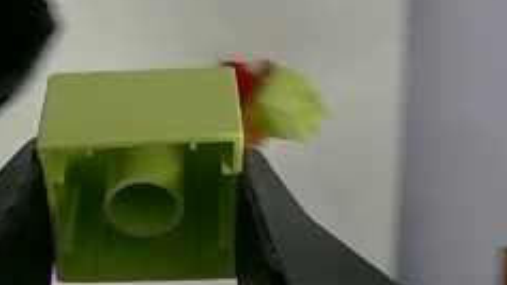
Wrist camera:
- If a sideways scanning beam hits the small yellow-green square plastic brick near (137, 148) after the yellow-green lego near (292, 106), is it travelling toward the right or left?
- Left.
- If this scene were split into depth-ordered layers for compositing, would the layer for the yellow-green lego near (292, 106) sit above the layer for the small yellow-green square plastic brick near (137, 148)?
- No.
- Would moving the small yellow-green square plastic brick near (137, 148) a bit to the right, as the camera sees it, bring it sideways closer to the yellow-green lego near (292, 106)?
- Yes.
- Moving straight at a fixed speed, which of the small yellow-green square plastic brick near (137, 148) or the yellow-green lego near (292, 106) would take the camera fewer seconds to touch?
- The small yellow-green square plastic brick.
